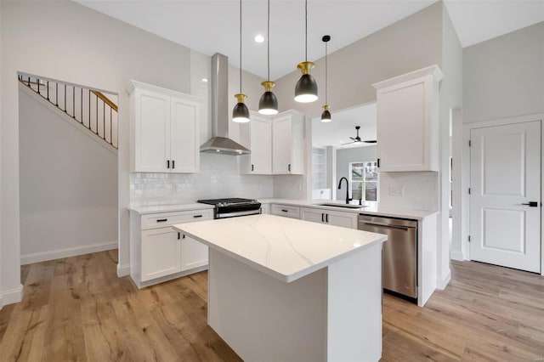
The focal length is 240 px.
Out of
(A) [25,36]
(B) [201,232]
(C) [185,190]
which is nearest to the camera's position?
(B) [201,232]

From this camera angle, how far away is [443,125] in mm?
2816

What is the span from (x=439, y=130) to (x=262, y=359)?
290 cm

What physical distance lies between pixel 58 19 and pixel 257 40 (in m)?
2.36

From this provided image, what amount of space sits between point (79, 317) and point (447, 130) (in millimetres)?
4439

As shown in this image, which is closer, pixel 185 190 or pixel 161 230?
pixel 161 230

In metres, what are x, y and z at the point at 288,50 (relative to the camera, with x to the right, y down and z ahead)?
(0.26, -2.07, 3.81)

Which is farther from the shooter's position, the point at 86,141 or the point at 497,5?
the point at 86,141

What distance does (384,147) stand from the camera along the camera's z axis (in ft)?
9.55

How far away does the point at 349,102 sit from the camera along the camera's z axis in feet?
11.8

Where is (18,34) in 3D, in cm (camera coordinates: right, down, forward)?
(-263, -152, 249)

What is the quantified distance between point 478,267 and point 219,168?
4.14m

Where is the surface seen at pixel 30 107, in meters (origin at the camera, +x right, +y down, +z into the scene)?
(-3.71, -1.13, 3.69)

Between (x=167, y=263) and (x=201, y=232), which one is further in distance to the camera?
(x=167, y=263)

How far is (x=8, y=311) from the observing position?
2.29 m

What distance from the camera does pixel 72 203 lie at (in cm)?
403

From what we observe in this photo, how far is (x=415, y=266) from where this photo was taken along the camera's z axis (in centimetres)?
244

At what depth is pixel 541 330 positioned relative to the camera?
6.61 feet

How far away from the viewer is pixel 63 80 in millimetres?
2736

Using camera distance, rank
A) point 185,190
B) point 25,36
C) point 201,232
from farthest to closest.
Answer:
1. point 185,190
2. point 25,36
3. point 201,232

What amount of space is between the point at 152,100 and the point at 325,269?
9.87 feet

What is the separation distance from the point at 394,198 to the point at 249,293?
7.68ft

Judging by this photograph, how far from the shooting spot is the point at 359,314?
142 centimetres
